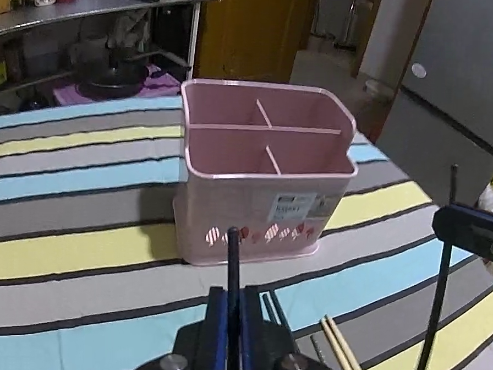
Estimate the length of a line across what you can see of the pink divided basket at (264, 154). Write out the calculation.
True size ≈ 16.9 cm
Opposite edges: (261, 259), (271, 83)
Apparent size = √((271 - 261)² + (259 - 83)²) = 176 px
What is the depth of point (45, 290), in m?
0.263
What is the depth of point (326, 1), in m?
3.152
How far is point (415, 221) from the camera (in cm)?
40.0
